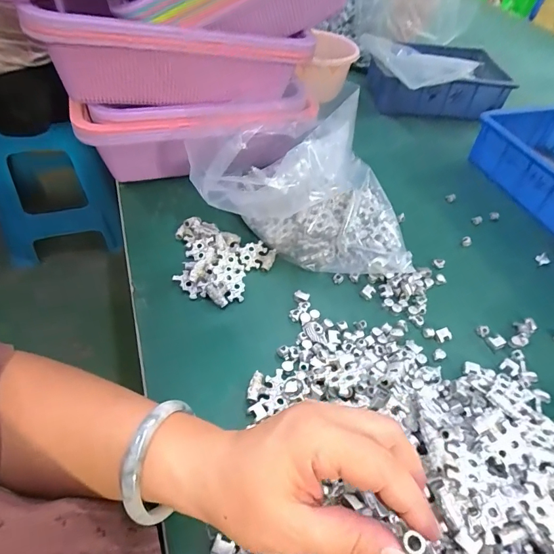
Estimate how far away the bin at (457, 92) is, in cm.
76.9
